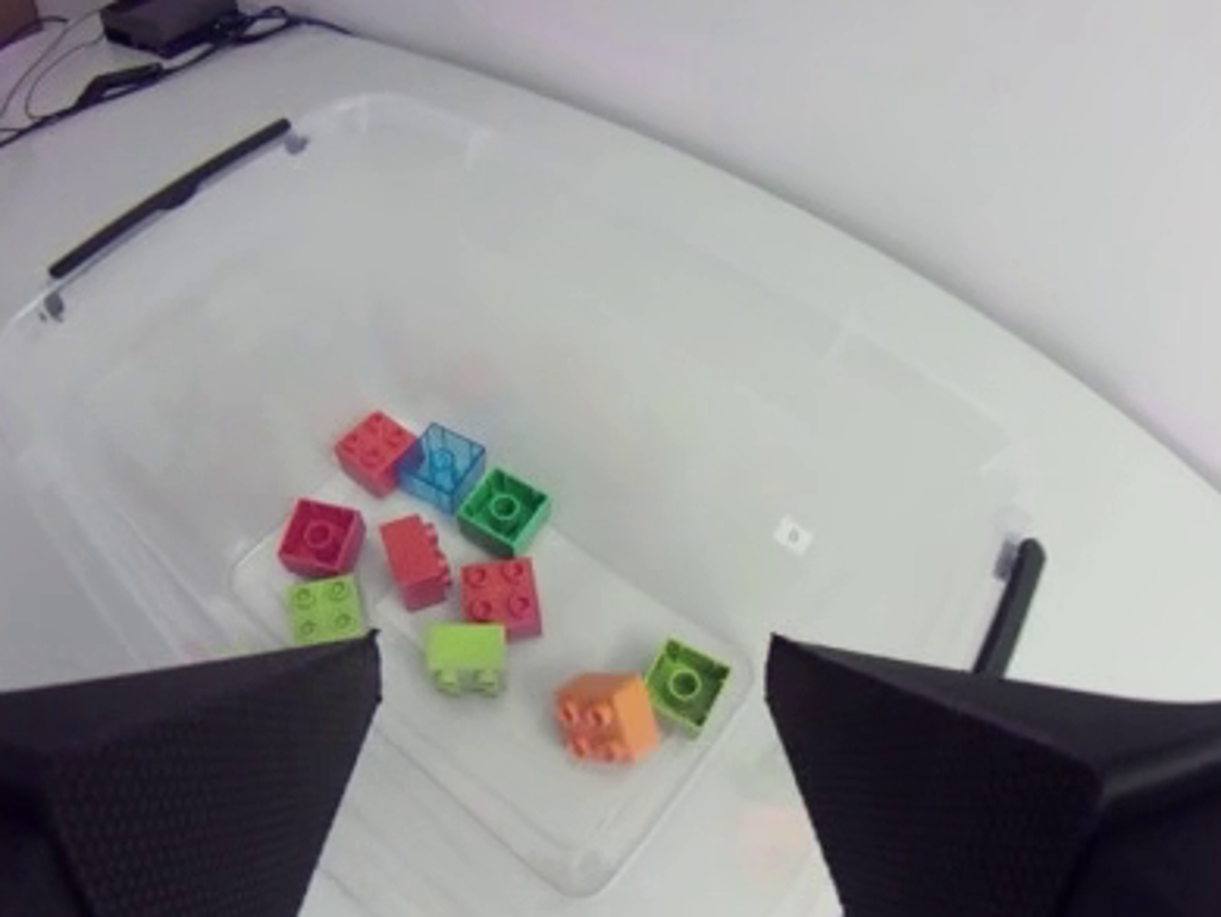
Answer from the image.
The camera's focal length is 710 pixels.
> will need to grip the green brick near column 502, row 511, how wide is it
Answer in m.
Probably around 0.035 m.
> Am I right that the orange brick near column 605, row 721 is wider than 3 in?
no
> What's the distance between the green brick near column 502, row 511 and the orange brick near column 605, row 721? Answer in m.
Somewhere around 0.111 m.
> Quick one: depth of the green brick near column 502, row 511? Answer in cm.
About 32.9 cm from the camera.
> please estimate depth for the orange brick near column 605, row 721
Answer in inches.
10.4 in from the camera.
